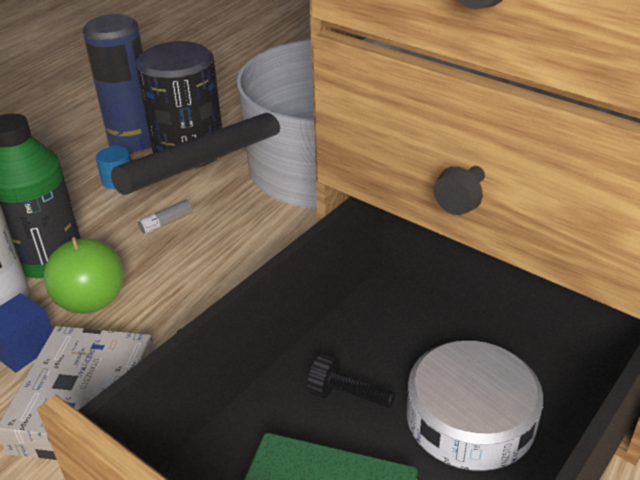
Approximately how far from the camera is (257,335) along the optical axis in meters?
0.520

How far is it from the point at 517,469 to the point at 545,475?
17 millimetres

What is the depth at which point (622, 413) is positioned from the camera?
0.433 m

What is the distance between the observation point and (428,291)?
23.95 inches

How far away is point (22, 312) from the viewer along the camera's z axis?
0.564 metres

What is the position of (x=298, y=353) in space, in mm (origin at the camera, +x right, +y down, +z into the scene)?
(-16, 83, 560)

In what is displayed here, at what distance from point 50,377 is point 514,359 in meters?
0.314

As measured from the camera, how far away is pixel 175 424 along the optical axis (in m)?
0.482

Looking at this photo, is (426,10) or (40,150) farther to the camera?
(40,150)

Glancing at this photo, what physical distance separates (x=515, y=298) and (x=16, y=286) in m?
0.389

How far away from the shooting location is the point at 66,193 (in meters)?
0.632

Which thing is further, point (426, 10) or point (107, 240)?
point (107, 240)

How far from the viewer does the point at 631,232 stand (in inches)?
15.41

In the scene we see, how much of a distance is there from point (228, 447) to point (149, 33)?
707mm

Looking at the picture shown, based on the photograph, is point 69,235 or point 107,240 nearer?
point 69,235

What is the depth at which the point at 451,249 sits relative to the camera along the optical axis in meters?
0.577

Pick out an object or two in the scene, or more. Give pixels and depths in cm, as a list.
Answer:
- bottle (33, 196): 60.0 cm

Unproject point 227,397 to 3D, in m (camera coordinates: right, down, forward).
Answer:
(-0.063, 0.107, 0.520)
